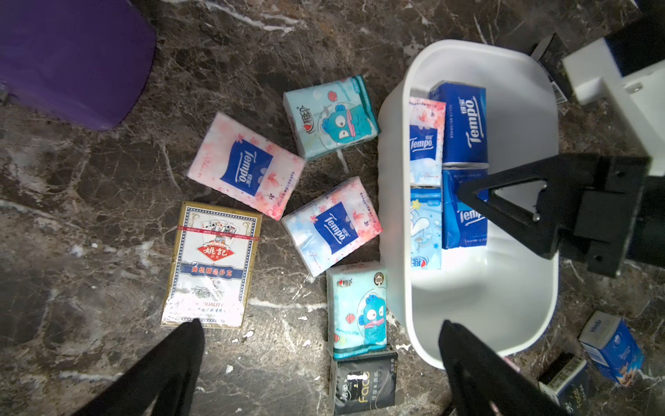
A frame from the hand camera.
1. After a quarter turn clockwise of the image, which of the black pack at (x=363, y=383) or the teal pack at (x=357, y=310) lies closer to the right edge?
The teal pack
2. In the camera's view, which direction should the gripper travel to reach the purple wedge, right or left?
Left
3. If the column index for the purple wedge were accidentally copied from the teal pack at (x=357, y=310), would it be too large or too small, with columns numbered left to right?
Too large
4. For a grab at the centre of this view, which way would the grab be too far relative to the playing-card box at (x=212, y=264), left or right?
Right
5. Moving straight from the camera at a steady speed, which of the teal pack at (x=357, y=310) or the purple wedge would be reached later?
The teal pack
